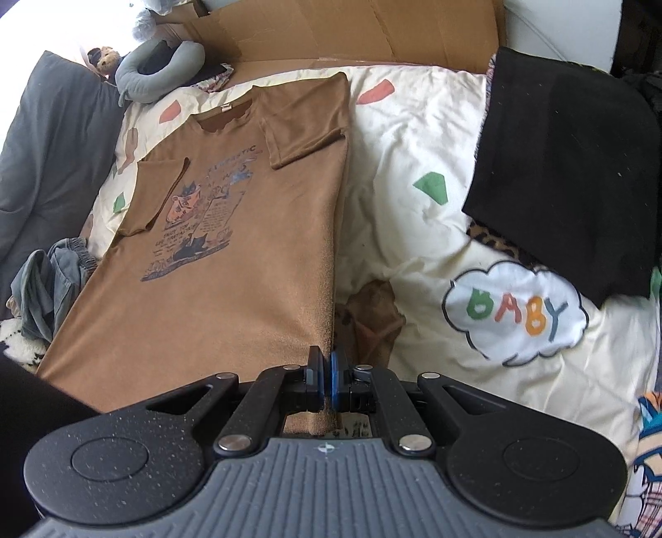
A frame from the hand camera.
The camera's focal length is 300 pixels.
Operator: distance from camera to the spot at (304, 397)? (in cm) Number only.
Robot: 8.5
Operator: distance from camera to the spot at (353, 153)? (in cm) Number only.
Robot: 43.1
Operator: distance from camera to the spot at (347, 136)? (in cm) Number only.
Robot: 41.5
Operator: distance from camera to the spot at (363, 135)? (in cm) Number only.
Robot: 43.9
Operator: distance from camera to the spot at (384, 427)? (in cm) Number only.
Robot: 6.1
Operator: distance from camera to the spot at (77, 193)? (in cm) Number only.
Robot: 66.0
